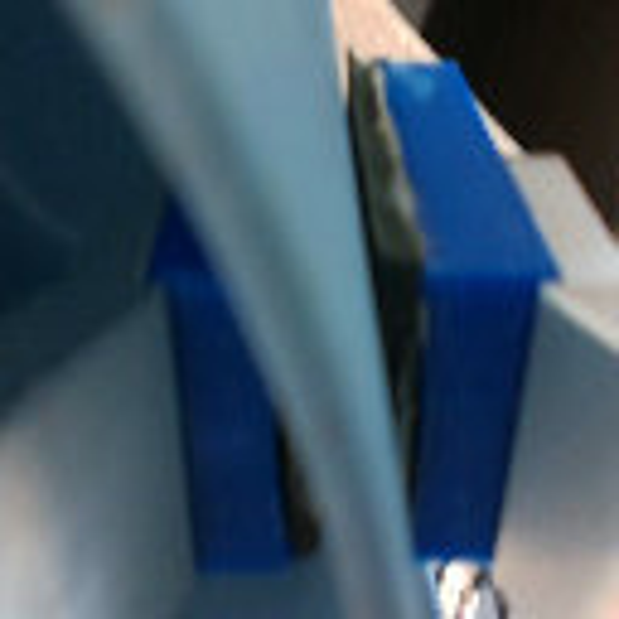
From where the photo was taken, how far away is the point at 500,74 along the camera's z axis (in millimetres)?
463

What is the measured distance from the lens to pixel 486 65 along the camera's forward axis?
47.0 centimetres

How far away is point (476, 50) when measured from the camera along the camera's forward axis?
0.462 m

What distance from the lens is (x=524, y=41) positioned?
435mm

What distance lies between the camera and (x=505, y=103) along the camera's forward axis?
471 mm
